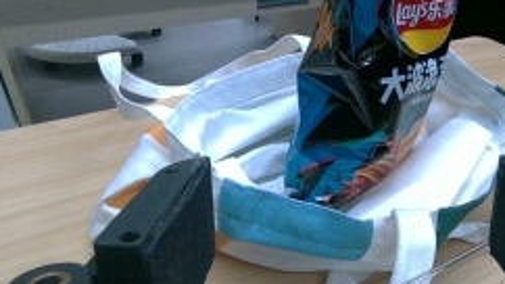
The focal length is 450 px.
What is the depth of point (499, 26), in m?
1.64
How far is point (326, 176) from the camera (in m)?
0.32
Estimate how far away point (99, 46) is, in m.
1.80
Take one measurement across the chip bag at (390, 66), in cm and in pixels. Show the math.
Physical size ~ 9.5 cm
Endpoints: (306, 56), (438, 73)
Size in pixels = sqrt((438 - 306)**2 + (73 - 56)**2) = 133 px
